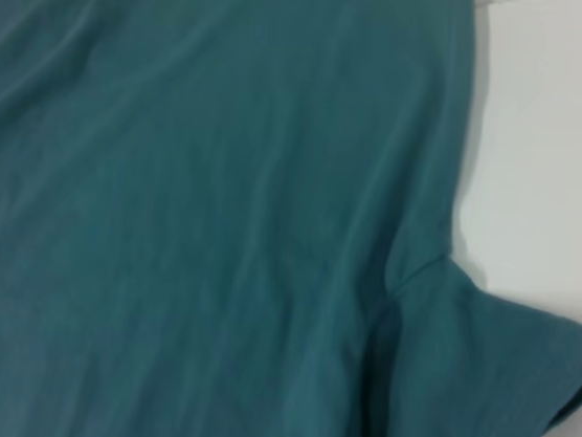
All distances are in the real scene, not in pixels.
Please compute the straight-line distance between the spot at pixel [199, 0] and the spot at pixel [128, 421]. -> 0.248 meters
what's the real distance the spot at pixel [81, 0] to the spot at pixel [38, 22] -> 0.033 meters
Which of the two, the spot at pixel [199, 0] or the spot at pixel [425, 139], is further from the camera? -> the spot at pixel [199, 0]
I need the actual distance from the spot at pixel [9, 55] to the spot at pixel [198, 388], not the on-screen one. -> 0.288 meters
depth check: the spot at pixel [9, 55] vs the spot at pixel [128, 421], which is farther -> the spot at pixel [9, 55]
